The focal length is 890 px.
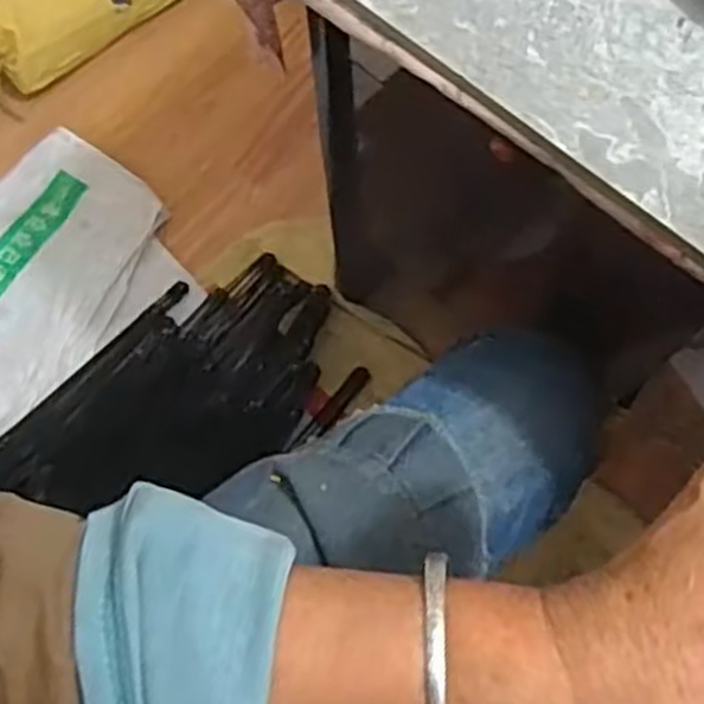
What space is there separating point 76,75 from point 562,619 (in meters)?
1.21

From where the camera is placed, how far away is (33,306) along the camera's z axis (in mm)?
1167

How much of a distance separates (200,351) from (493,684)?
2.800 feet

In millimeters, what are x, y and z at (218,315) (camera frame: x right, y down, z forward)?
(-164, -50, 1115)

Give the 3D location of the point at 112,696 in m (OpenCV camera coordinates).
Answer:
(-0.066, 0.092, 0.271)

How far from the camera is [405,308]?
3.759ft

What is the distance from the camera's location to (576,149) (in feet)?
1.25

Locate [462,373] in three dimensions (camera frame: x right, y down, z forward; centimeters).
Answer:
(7.3, 1.1, 60.2)

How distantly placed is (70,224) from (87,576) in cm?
99.3

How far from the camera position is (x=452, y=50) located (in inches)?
15.43

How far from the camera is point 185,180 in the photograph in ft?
4.14

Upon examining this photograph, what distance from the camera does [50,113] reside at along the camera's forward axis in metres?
1.28

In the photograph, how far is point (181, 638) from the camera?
26.9 cm

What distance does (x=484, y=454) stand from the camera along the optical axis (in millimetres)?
557

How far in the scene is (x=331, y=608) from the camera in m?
0.27

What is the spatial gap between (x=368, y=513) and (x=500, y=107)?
0.800ft

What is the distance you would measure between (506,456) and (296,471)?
129mm
